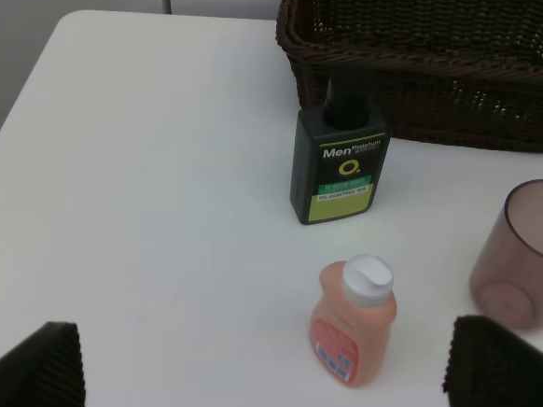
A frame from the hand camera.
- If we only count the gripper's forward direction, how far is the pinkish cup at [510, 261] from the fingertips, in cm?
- Close to 25.4 centimeters.
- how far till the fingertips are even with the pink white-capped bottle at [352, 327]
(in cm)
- Estimated 21.6 centimeters.
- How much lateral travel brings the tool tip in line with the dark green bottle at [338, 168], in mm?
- 73 millimeters to the right.
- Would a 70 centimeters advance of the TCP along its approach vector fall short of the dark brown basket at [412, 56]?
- no
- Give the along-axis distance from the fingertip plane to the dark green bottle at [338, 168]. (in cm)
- Roughly 34.7 centimeters.
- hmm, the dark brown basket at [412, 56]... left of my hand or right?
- Should be right.
